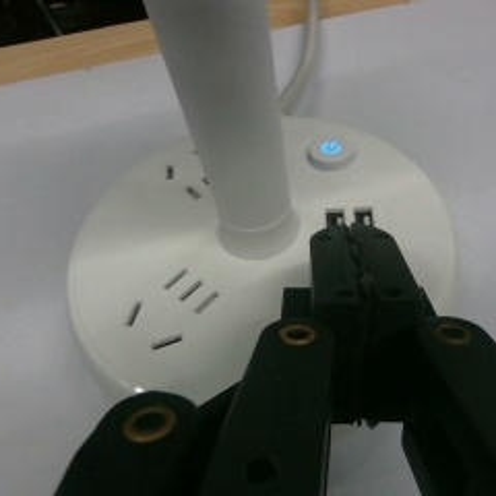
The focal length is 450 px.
A grasp on the button seen at x=331, y=149 requires a jaw opening of about 0.6 inches.
The camera is separated from the button seen at x=331, y=149 by 6.1 inches.
